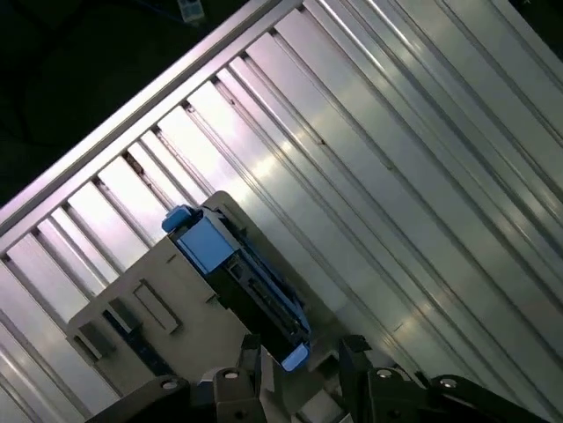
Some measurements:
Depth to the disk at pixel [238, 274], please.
It's 20.3 cm away.
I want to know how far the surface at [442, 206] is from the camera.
Depth: 36.7 cm.
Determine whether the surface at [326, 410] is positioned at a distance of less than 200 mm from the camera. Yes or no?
No.
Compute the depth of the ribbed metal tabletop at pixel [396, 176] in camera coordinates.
37.0 cm, roughly.
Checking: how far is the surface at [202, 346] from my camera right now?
Looks like 34.5 cm.
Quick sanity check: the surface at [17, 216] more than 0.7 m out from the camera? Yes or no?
No.
